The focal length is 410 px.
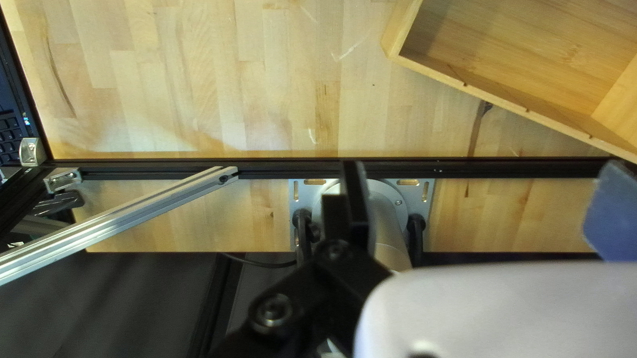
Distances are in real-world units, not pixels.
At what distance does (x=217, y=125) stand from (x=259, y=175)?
7.8 cm

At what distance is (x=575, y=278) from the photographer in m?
0.089

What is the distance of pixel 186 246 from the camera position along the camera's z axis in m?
0.589

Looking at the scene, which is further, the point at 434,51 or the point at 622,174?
the point at 434,51

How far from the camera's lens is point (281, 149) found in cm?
51.0

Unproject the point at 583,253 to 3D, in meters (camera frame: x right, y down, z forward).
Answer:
(0.381, 0.107, 0.606)

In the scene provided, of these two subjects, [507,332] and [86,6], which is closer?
[507,332]

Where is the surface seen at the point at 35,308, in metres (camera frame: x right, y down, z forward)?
(-0.646, 0.294, 0.940)

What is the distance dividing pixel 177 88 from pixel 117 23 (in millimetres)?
89

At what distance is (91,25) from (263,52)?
0.183 metres

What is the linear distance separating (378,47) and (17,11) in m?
0.382

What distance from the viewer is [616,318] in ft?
0.251

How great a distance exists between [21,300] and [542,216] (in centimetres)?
108.4

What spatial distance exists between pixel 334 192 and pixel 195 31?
0.250 meters

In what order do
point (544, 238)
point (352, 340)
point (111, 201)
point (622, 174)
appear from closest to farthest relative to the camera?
point (352, 340), point (622, 174), point (111, 201), point (544, 238)

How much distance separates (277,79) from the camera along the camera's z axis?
46.4cm

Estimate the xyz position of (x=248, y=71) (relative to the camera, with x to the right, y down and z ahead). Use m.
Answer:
(-0.078, -0.120, 0.459)

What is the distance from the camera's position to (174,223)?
0.569m

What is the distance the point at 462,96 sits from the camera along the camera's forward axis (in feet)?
1.568

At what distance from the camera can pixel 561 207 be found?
0.564 metres

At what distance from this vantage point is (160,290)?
3.337 ft

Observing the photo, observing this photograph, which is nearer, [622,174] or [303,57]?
[622,174]

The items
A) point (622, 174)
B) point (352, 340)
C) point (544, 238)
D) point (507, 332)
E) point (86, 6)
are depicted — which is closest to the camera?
point (507, 332)
